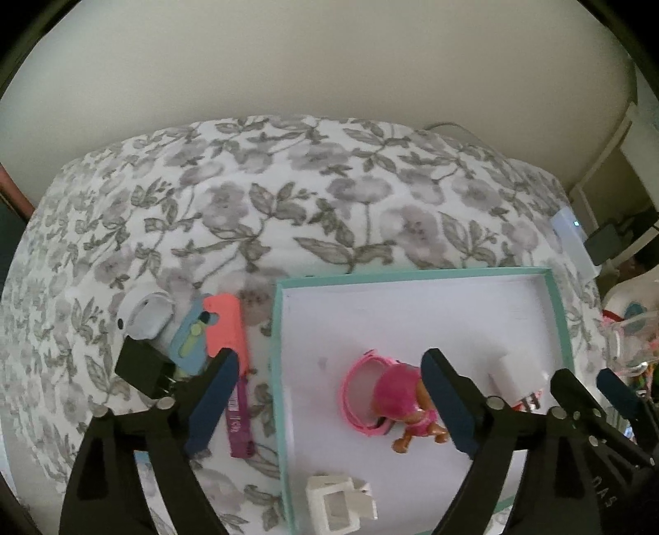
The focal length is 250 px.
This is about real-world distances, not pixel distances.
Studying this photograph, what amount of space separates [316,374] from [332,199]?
0.579 ft

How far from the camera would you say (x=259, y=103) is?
0.335 m

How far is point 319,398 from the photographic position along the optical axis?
0.184 meters

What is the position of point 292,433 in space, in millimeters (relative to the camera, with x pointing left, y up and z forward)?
(28, -119, 172)

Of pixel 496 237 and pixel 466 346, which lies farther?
pixel 496 237

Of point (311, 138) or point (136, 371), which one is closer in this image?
point (136, 371)

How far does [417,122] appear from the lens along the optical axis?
343mm

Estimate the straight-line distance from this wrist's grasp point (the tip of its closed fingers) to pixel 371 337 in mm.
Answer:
81

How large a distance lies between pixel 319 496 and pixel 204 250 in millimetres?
240

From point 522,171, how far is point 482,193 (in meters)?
0.147

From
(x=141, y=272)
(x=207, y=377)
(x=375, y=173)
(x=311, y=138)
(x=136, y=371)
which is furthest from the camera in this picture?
(x=311, y=138)

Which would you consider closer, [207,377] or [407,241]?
[207,377]

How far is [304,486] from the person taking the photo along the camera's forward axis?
0.506 ft

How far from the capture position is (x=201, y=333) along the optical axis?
7.49 inches

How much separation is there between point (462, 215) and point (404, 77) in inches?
9.35

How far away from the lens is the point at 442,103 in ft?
0.986

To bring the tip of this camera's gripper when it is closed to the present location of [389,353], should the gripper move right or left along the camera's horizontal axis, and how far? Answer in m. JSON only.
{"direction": "right", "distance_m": 0.050}

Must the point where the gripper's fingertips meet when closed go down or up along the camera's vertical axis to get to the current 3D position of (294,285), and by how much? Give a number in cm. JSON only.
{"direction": "up", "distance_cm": 3.3}

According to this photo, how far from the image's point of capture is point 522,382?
14.9cm

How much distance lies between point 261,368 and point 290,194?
182 millimetres

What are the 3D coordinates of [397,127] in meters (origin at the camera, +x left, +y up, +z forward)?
(-0.104, 0.234, 0.320)

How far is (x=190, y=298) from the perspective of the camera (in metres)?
0.217

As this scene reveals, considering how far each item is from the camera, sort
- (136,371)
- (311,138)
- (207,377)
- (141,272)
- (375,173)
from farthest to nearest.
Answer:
1. (311,138)
2. (375,173)
3. (141,272)
4. (136,371)
5. (207,377)

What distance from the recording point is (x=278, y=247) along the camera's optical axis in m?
0.233

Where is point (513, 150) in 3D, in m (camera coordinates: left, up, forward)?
(-0.349, 0.250, 0.331)

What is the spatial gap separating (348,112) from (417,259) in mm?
286

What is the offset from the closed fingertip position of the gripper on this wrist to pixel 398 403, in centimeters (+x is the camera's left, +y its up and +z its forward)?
(-4.2, -3.7, 0.4)
